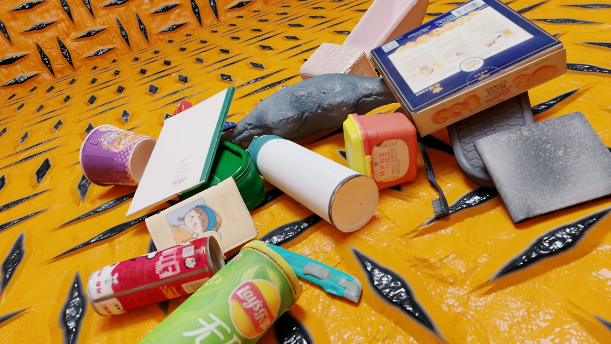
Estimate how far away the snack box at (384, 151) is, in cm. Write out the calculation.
Edge pixels: (380, 114), (380, 190)
Physical span across the line of sight ≈ 9.4 cm
Span in pixels = 190 - 114 = 76 px
Focal length ≈ 440 px
Distance = focal length · physical span / span in pixels = 440 · 9.4 / 76 = 54.4 cm
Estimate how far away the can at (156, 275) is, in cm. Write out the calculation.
Edge pixels: (88, 297), (223, 257)
Physical span across the line of sight ≈ 15.0 cm
Span in pixels = √((223 - 88)² + (297 - 257)²) = 141 px
Distance = focal length · physical span / span in pixels = 440 · 15.0 / 141 = 46.8 cm
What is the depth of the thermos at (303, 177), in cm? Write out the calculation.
Edge pixels: (253, 137), (372, 216)
Physical span across the line of sight ≈ 18.4 cm
Span in pixels = √((372 - 253)² + (216 - 137)²) = 143 px
Distance = focal length · physical span / span in pixels = 440 · 18.4 / 143 = 56.6 cm
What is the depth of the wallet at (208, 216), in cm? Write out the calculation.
Edge pixels: (157, 249), (246, 205)
Physical span across the line of sight ≈ 11.7 cm
Span in pixels = √((246 - 157)² + (249 - 205)²) = 99 px
Distance = focal length · physical span / span in pixels = 440 · 11.7 / 99 = 52.0 cm
